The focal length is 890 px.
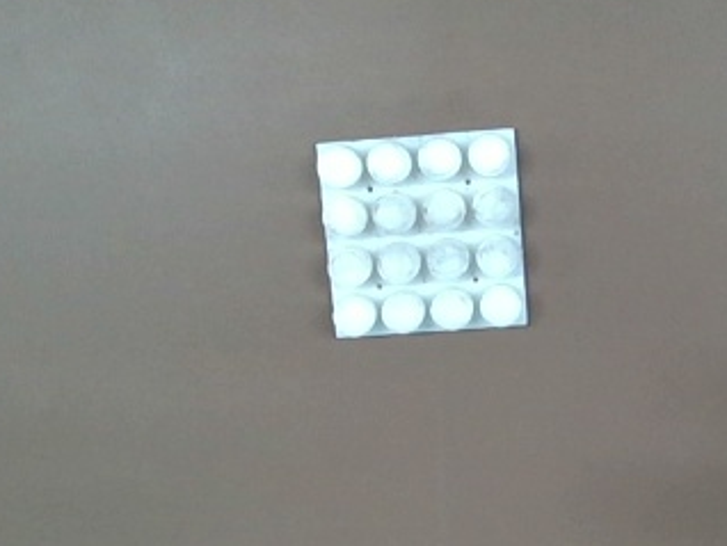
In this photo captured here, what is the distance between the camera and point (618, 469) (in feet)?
1.89

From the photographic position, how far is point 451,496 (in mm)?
599

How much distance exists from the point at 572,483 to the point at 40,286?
0.38m

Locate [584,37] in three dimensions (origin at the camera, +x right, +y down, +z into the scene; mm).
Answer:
(139, -148, 553)

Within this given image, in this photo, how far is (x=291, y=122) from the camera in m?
0.59

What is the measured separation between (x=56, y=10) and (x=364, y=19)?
19.9 cm

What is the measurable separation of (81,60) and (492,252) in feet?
0.96

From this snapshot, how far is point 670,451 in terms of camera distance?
0.57 m

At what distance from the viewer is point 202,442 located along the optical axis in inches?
24.59

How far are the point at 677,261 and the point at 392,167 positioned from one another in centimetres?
19.4

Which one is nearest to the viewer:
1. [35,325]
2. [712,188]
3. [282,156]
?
[712,188]

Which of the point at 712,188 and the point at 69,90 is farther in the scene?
the point at 69,90

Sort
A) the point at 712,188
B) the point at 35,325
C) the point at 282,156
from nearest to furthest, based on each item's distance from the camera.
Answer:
1. the point at 712,188
2. the point at 282,156
3. the point at 35,325

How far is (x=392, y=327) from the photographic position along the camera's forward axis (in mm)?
589

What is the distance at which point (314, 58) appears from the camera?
58.4cm

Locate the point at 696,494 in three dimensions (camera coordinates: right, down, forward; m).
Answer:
(0.225, 0.151, 0.569)

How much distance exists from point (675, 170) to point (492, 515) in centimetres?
26.2

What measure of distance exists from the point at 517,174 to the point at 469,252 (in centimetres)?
5.9

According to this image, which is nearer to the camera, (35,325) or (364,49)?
(364,49)

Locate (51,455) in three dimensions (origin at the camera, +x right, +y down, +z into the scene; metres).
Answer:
(-0.215, 0.129, 0.644)

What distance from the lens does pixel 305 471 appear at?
2.016 ft

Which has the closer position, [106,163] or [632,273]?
[632,273]

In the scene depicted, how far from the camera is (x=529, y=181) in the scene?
1.866 ft
